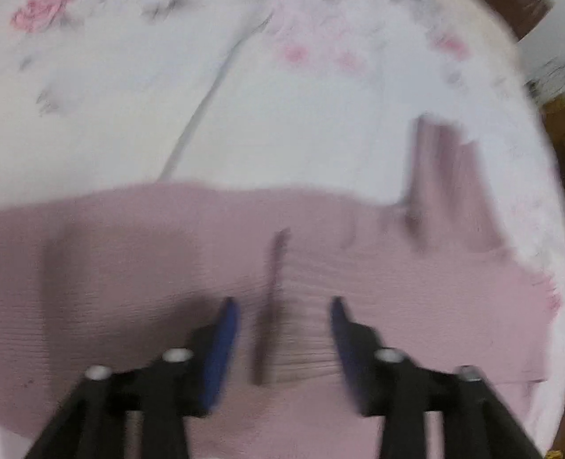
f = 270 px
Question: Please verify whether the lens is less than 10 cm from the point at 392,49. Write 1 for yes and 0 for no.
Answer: 0

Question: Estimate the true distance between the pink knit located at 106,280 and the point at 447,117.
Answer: 38.6 cm

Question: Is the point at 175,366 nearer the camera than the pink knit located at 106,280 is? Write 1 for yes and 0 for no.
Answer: 1

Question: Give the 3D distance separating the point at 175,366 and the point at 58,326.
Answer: 7.9 cm

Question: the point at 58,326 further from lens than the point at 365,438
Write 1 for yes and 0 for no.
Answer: 0

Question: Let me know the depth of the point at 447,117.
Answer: 28.7 cm

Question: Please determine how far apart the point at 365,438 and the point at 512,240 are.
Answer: 31.9 cm

